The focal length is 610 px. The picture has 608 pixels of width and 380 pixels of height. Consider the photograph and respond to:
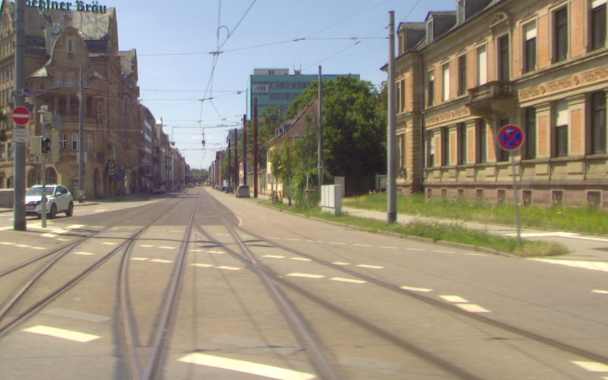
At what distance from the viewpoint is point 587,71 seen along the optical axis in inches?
1124

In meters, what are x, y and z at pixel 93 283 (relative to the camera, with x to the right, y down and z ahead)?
(-3.29, 1.42, 9.13)

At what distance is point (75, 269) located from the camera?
10420 millimetres

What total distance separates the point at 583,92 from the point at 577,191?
4149mm

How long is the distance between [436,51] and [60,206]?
28.6 meters

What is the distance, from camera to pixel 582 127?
2894 cm

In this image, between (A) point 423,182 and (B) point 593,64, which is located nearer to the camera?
(B) point 593,64

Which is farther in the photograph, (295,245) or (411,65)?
(411,65)

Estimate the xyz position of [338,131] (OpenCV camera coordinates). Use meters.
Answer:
(3.21, -5.57, 61.62)

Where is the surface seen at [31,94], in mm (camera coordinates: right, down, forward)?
(-33920, -11497, 71008)

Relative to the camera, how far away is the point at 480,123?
39018 mm

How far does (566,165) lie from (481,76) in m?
10.3

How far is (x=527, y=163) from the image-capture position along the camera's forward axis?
1310 inches

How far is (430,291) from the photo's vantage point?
936cm

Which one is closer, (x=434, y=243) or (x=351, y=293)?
(x=351, y=293)

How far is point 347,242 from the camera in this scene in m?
17.8

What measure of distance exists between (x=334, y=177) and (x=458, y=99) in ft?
72.9

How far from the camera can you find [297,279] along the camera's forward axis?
998 cm

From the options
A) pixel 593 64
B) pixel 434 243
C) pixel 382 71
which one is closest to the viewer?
pixel 434 243

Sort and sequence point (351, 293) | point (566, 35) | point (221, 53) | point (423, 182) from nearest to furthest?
point (351, 293), point (221, 53), point (566, 35), point (423, 182)

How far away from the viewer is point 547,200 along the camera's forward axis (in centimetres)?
3153

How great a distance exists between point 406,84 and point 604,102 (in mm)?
21443

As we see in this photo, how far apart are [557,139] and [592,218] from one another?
7.79 metres
